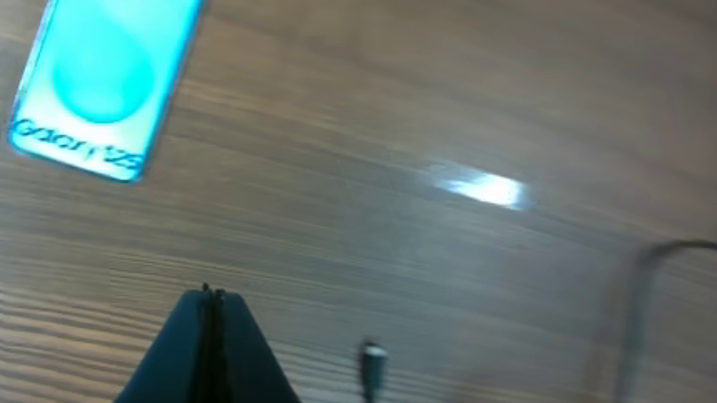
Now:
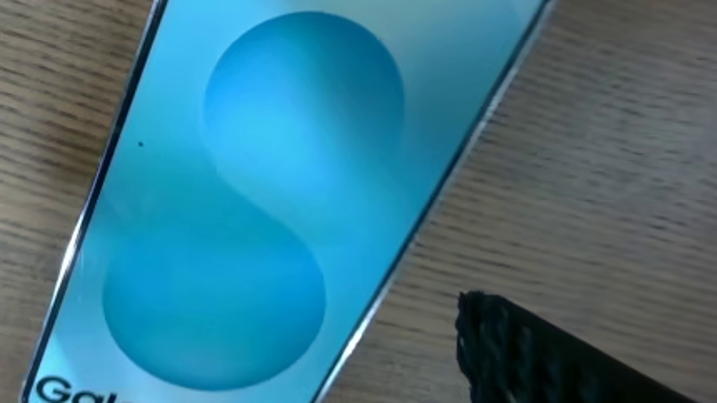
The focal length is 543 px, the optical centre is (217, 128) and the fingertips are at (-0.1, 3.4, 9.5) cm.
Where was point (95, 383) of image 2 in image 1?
[47, 123]
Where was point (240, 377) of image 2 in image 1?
[116, 115]
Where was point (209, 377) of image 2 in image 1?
[101, 115]
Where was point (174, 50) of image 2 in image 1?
out of view
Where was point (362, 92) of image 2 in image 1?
out of view
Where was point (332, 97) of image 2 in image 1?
out of view
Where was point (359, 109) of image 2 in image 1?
out of view
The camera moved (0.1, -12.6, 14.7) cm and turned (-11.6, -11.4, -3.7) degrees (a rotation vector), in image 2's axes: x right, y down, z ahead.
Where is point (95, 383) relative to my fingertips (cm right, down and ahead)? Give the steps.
Same point in image 1: (47, 123)
Lens distortion: small
Corrected for the turn = (47, 123) rotated by (11.6, 11.4, 3.7) degrees = (162, 6)
Disparity in y = 6 - 383 = -377 px
Pixels from centre = 6 - 128 = -122 px
Depth = (focal length * move down - pixels from centre * move ahead) / disparity = (543 * (-12.6) - (-122) * 14.7) / (-377) = (-6841.8 - (-1793.4)) / (-377) = -5048.4 / (-377) = 13.4 cm
Right of the camera = (x - centre x) * depth / focal length = (95 - 217) * 13.4 / 543 = -3.0 cm
Down from the camera = (y - centre y) * depth / focal length = (383 - 128) * 13.4 / 543 = 6.3 cm
From the fingertips = (right, down, depth) - fingertips = (-3.0, 6.3, 13.4) - (-0.1, 3.4, 9.5) = (-2.9, 2.9, 3.9) cm
Between the fingers? no
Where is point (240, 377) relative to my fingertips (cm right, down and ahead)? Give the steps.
Same point in image 1: (116, 115)
Lens distortion: small
Corrected for the turn = (116, 115) rotated by (11.6, 11.4, 3.7) degrees = (229, 1)
Disparity in y = 1 - 377 = -376 px
Pixels from centre = 1 - 128 = -127 px
Depth = (focal length * move down - pixels from centre * move ahead) / disparity = (543 * (-12.6) - (-127) * 14.7) / (-376) = (-6841.8 - (-1866.9)) / (-376) = -4974.9 / (-376) = 13.2 cm
Right of the camera = (x - centre x) * depth / focal length = (240 - 217) * 13.2 / 543 = 0.6 cm
Down from the camera = (y - centre y) * depth / focal length = (377 - 128) * 13.2 / 543 = 6.1 cm
From the fingertips = (right, down, depth) - fingertips = (0.6, 6.1, 13.2) - (-0.1, 3.4, 9.5) = (0.7, 2.7, 3.7) cm
Between the fingers? no
